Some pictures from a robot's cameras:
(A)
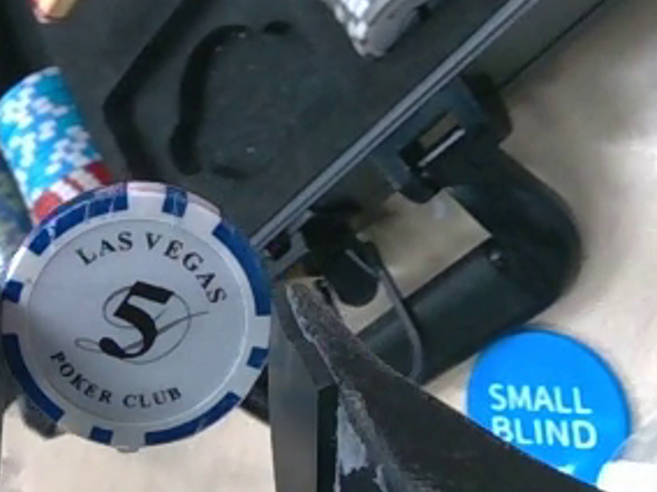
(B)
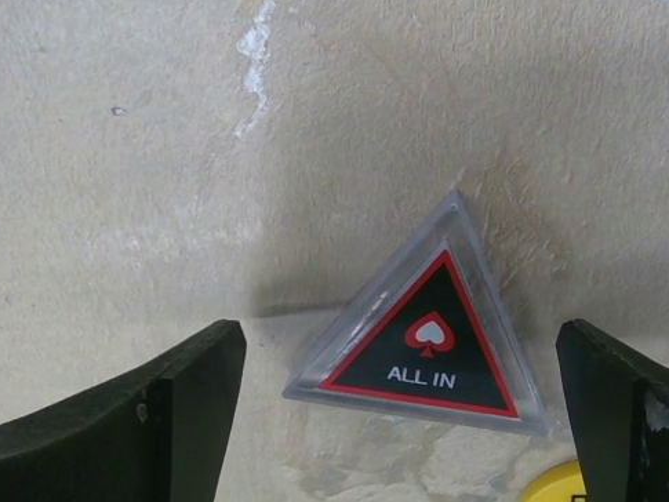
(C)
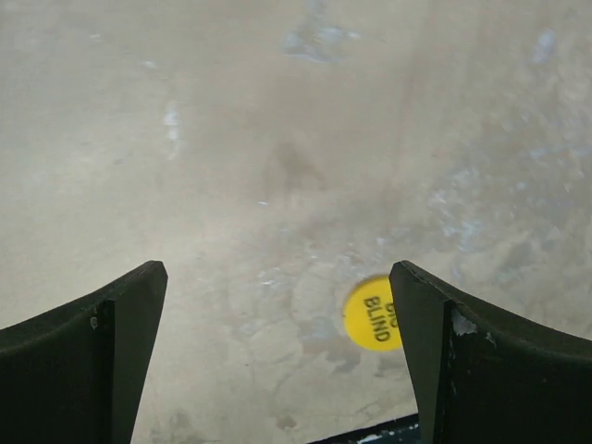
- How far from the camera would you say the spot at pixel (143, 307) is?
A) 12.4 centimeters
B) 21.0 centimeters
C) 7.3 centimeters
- A
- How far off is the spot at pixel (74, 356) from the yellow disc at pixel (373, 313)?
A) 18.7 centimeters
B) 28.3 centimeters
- A
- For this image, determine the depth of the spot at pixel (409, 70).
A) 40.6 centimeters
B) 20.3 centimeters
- B
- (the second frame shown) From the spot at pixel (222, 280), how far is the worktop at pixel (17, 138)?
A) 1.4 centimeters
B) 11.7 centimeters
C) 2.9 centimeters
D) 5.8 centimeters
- D
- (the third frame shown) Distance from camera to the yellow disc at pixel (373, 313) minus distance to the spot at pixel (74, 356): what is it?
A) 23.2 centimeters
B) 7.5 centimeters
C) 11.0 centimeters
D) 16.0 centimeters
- D
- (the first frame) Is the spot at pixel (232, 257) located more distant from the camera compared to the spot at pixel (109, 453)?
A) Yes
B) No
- B
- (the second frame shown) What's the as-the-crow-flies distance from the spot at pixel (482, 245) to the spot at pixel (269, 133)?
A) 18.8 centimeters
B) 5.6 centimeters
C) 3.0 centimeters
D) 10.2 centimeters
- B
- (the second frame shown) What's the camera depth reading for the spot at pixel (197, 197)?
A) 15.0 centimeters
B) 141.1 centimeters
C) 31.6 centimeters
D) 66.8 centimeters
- A
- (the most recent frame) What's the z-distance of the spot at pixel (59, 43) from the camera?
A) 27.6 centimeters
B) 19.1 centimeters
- B
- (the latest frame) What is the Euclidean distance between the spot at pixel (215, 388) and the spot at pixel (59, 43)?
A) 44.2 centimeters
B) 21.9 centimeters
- B
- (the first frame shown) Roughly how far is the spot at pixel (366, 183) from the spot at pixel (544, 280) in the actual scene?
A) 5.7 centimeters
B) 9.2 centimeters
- A
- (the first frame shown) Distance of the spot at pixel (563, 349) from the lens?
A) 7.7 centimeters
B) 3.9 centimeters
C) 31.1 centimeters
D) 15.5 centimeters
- C
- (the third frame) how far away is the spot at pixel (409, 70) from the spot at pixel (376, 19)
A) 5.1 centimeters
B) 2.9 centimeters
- B
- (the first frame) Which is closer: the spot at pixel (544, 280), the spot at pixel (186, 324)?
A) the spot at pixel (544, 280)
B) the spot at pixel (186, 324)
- B
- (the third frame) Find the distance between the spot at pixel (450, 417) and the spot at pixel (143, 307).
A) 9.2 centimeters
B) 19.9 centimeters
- A
